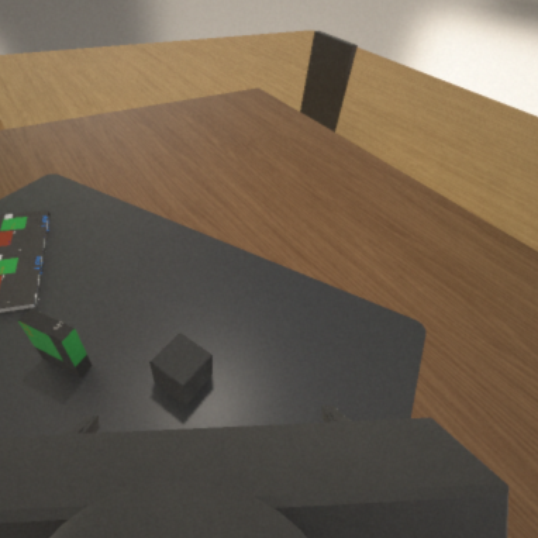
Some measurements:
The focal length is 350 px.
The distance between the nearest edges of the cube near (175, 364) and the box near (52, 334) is 6 centimetres.
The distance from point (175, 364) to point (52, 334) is 10 centimetres.
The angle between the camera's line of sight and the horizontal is 45°.
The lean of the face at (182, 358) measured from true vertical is 90°.
